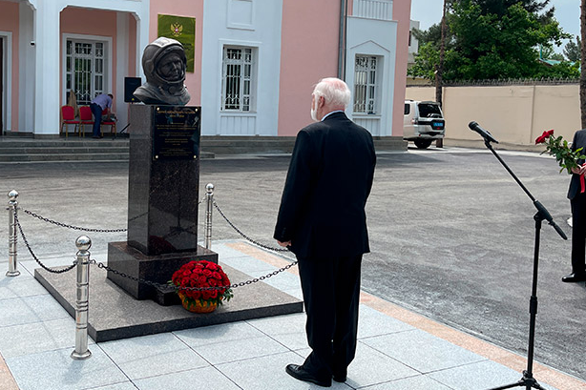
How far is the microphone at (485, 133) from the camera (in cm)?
418.0
